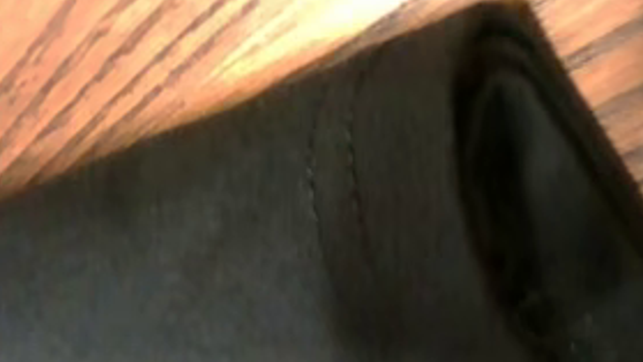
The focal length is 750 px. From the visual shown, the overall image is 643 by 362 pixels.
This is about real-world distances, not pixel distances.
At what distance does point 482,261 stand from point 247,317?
4.5 cm

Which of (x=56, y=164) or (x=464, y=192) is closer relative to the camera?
(x=464, y=192)

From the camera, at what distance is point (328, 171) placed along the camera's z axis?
4.62 inches

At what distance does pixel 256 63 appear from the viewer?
4.60 inches

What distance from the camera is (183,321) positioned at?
140 mm

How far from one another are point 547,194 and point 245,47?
5.0cm

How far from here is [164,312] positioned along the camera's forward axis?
0.461 feet

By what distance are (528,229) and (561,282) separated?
0.034 ft

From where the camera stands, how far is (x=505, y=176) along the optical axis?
107mm

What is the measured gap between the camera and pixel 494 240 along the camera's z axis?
111 mm

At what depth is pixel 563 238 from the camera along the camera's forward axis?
0.109 meters

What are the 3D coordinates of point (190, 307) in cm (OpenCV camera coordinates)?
(-2.3, 2.3, 13.8)

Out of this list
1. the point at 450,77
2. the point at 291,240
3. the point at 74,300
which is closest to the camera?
the point at 450,77

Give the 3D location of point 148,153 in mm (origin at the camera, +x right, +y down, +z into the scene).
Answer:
(-28, -4, 131)

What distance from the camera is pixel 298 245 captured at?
0.409 ft

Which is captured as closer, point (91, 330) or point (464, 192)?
point (464, 192)

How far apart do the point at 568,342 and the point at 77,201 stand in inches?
3.49

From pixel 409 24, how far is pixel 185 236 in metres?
0.055

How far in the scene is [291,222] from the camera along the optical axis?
0.405 ft

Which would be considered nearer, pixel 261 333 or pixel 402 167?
pixel 402 167

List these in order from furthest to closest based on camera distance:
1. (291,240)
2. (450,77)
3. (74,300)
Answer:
(74,300), (291,240), (450,77)

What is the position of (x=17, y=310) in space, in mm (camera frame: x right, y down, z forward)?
(-59, 26, 155)

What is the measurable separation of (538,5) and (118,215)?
3.16 inches
